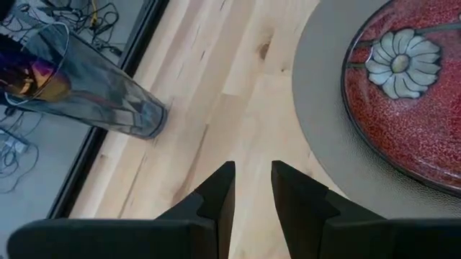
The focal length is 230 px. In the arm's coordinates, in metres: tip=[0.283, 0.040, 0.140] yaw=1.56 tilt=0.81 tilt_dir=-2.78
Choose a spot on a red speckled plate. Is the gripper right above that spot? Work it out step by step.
Red speckled plate: pixel (400, 79)
Going straight down, the gripper lands at: (295, 201)
Error right in the picture ~ 0.114 m
Error up in the picture ~ 0.107 m
Picture right, in the arm's axes = (cos(yaw), sin(yaw)) = (cos(1.56), sin(1.56)) = (0.011, 1.000)
Picture up, in the arm's axes = (-sin(yaw), cos(yaw)) = (-1.000, 0.011)
Move = error right * picture right + error up * picture up = 0.114 * (0.011, 1.000) + 0.107 * (-1.000, 0.011) = (-0.106, 0.115) m
New position = tip + move = (0.283, 0.040) + (-0.106, 0.115) = (0.177, 0.155) m
Distance to move = sqrt((-0.106)**2 + 0.115**2) = 0.156 m
Lined up (within 0.02 m)? 0.156 >= 0.02, so no
